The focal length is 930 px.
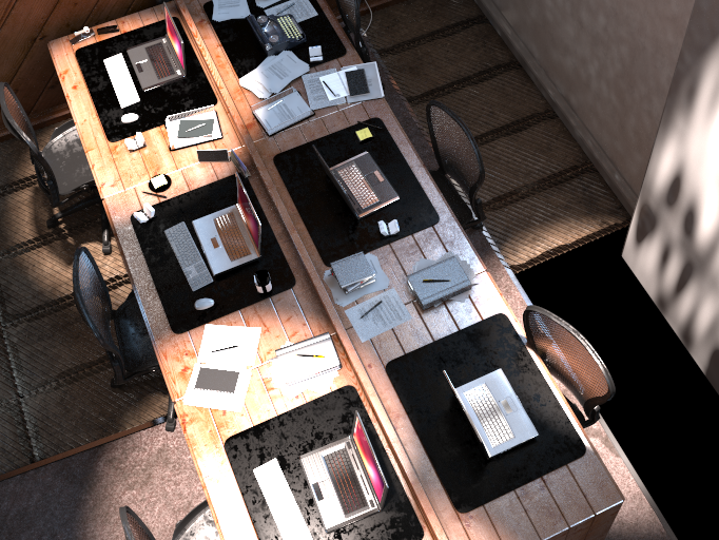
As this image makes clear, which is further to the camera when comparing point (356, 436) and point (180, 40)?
point (180, 40)

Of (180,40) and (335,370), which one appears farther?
(180,40)

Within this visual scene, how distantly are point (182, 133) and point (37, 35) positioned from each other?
1381mm

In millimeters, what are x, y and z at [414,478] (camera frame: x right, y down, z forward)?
(254, 950, 4280)

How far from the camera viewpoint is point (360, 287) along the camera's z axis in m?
4.93

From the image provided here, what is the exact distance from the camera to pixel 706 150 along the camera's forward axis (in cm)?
424

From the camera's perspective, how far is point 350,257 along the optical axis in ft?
16.1

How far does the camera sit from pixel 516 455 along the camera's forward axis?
4.38m

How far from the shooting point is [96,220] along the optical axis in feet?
20.4

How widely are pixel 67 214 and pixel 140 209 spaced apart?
3.58 ft

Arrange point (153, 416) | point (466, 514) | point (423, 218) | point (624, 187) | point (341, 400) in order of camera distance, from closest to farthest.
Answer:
1. point (466, 514)
2. point (341, 400)
3. point (423, 218)
4. point (153, 416)
5. point (624, 187)

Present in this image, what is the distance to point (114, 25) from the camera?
6.04 m

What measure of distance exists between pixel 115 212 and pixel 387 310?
1666 mm

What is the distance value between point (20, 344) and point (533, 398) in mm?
3155

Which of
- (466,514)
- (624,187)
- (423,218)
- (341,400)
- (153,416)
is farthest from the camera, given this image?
(624,187)

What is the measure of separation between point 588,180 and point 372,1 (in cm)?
220

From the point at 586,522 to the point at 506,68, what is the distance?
11.6ft

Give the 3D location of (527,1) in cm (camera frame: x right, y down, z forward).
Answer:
(114, -182, 626)

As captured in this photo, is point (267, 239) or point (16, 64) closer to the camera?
point (267, 239)

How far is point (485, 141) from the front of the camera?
249 inches

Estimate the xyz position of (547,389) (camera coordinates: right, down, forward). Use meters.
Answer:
(0.92, 0.58, 4.53)

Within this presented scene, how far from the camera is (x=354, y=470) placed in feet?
14.4

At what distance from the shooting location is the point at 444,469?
437cm
